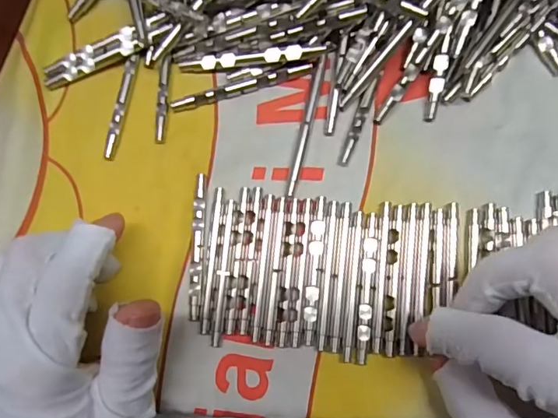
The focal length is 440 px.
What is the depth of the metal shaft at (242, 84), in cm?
20.7
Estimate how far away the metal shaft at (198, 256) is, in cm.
20.5
